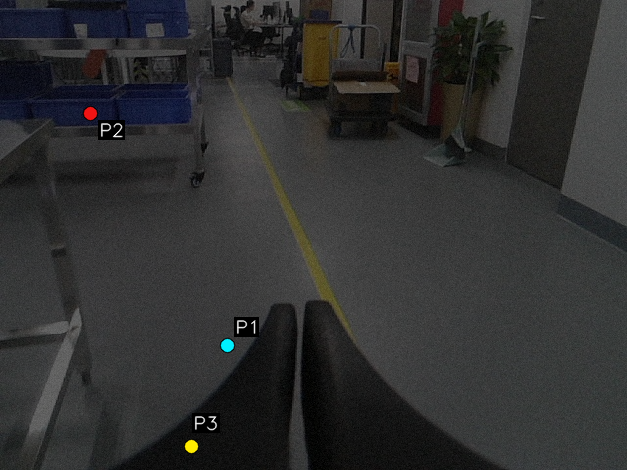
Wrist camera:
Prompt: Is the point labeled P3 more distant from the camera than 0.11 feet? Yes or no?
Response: yes

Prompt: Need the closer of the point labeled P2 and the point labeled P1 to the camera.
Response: the point labeled P1

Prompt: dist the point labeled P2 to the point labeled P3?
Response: 10.3 feet

